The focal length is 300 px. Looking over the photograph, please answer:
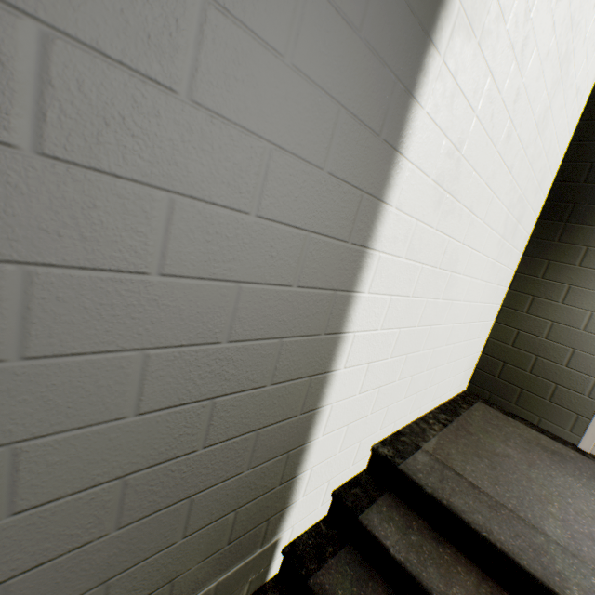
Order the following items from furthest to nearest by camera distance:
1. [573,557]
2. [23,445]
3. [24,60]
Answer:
[573,557] → [23,445] → [24,60]

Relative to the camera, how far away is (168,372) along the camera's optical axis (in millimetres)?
700

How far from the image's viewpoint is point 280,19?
606mm

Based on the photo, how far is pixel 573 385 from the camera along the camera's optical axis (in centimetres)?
250

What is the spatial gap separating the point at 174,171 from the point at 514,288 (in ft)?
10.5

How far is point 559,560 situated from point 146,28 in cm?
229

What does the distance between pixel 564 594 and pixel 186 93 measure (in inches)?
82.1

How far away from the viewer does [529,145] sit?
190 centimetres

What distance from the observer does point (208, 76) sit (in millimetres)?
553

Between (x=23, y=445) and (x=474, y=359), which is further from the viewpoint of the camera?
(x=474, y=359)

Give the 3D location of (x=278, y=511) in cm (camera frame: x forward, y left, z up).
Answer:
(128, 8, -92)

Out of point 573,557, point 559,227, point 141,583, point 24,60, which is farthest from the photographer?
point 559,227

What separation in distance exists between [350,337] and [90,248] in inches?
36.2

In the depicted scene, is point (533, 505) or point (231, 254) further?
point (533, 505)

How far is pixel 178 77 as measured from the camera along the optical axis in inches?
20.5

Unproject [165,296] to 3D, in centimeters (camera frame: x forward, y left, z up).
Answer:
(64, 28, 0)

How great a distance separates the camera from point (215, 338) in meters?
0.76

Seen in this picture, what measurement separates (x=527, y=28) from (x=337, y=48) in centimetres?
129

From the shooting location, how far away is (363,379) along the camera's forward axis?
4.63 ft

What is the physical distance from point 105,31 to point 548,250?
334cm

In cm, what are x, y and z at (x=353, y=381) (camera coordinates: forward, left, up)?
(135, -25, -38)

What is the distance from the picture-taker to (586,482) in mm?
1971

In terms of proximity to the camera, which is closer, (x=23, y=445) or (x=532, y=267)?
(x=23, y=445)
